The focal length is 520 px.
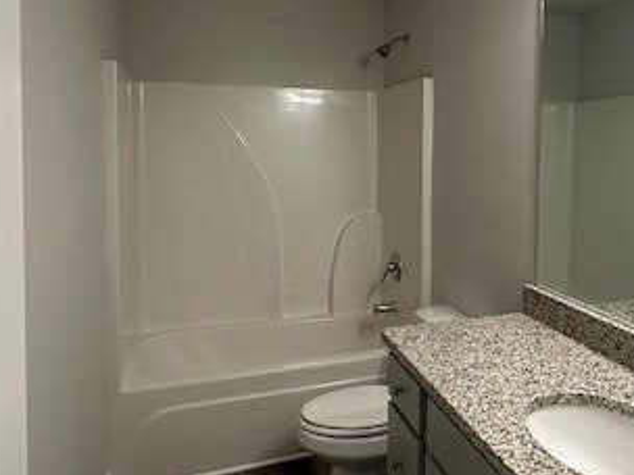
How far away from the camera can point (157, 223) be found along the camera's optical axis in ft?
10.3

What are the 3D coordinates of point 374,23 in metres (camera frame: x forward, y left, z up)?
(3.10, -0.37, 1.34)

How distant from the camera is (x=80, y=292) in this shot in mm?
2026

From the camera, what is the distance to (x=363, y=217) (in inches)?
132

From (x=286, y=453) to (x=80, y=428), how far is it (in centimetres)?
102

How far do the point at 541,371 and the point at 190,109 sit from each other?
7.84 feet

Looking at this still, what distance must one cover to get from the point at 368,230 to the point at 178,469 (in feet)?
5.20

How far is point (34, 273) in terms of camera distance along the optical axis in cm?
146

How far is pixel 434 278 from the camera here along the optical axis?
101 inches

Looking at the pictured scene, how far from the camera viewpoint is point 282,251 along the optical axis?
3316 millimetres

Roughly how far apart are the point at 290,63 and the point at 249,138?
1.68ft

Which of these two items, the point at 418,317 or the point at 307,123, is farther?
the point at 307,123

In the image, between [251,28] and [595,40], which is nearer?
[595,40]

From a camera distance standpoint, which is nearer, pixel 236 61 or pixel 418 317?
pixel 418 317

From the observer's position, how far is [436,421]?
1.41 m

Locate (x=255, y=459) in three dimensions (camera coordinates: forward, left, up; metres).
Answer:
(2.73, 0.25, -1.01)

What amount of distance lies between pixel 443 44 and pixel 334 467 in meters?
1.89

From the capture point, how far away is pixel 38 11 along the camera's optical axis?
56.2 inches

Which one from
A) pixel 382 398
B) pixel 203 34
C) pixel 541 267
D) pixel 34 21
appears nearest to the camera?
pixel 34 21

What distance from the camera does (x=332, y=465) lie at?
2216 mm

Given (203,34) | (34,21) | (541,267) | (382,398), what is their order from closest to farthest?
1. (34,21)
2. (541,267)
3. (382,398)
4. (203,34)

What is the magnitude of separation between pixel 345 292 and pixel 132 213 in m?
1.32

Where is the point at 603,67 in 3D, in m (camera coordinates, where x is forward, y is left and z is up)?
(1.44, -0.89, 0.52)
